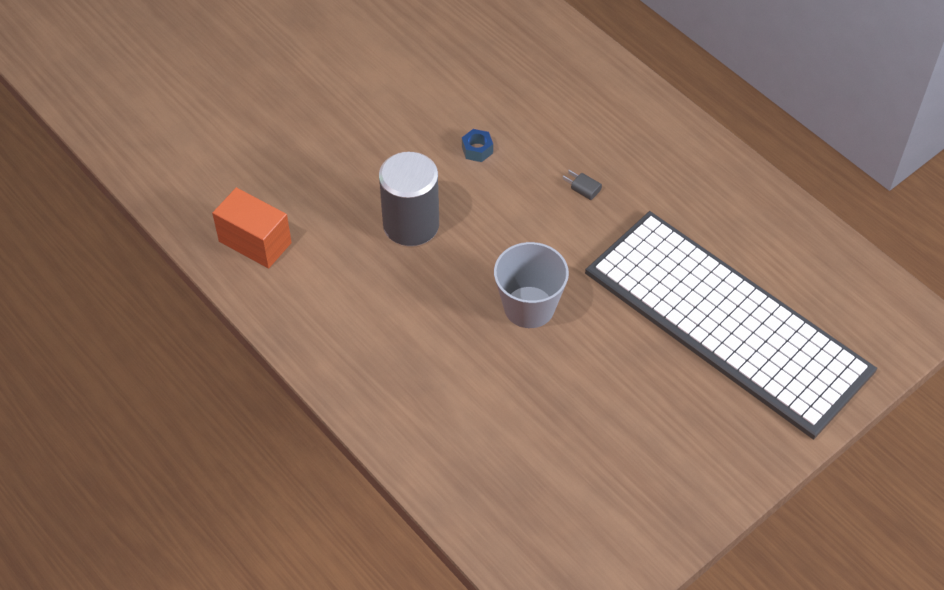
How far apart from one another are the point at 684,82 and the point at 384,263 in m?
1.46

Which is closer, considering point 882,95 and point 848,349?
point 848,349

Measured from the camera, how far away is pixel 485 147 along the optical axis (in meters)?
2.02

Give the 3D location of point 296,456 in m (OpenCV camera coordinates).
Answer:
(-0.316, 0.289, 2.688)

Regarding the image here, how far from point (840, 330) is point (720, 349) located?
0.16m

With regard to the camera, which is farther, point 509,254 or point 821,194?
point 821,194

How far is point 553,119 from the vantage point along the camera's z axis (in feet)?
6.81

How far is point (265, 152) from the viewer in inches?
80.31

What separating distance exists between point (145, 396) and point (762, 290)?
4.316 ft

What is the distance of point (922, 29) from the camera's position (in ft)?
8.88

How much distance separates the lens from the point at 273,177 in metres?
2.02

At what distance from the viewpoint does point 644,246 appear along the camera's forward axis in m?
1.93

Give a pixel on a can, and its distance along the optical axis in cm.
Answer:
(409, 198), 186.2 cm

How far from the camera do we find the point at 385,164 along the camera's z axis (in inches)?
74.21

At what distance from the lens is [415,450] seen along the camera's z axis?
177.6 cm

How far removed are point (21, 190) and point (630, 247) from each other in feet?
5.20

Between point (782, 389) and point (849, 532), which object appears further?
point (849, 532)

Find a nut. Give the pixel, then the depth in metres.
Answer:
[477, 139], 2.041 metres

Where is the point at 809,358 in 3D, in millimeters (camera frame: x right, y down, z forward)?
(412, 78, 1829)
